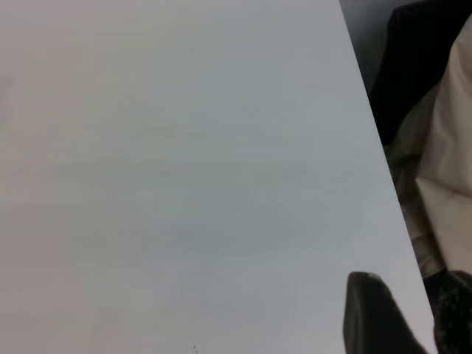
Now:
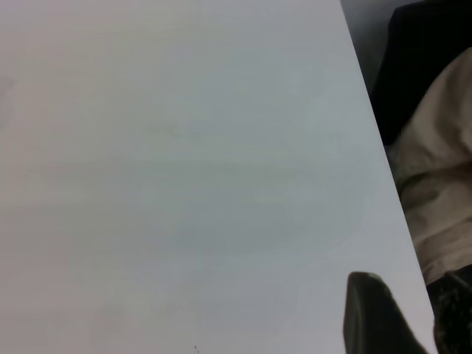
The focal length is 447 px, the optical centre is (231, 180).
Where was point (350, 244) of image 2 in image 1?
[349, 244]
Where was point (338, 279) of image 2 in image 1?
[337, 279]
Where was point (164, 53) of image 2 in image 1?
[163, 53]
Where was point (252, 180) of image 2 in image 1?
[251, 180]
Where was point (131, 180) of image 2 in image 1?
[130, 180]
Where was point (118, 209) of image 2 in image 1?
[117, 210]
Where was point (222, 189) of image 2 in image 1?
[221, 190]
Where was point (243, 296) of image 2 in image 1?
[242, 296]
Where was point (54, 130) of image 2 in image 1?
[53, 130]
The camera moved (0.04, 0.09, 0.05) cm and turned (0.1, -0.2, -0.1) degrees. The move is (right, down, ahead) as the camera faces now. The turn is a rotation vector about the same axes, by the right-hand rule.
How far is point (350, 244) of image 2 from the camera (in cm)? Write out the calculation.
Match in image 1: (349, 244)
Lens distortion: small
With the camera's turn undone = (349, 244) rotated by (-0.1, 0.2, 0.1) degrees = (351, 245)
Disparity in x = 351 - 350 = 1 px, too small to triangulate
Depth ≈ 49.5 cm
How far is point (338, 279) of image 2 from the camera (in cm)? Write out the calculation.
Match in image 1: (337, 279)
Lens distortion: small
With the camera's turn undone = (337, 279) rotated by (-0.1, 0.2, 0.1) degrees = (339, 280)
Disparity in x = 339 - 338 = 1 px, too small to triangulate
Depth ≈ 47.2 cm
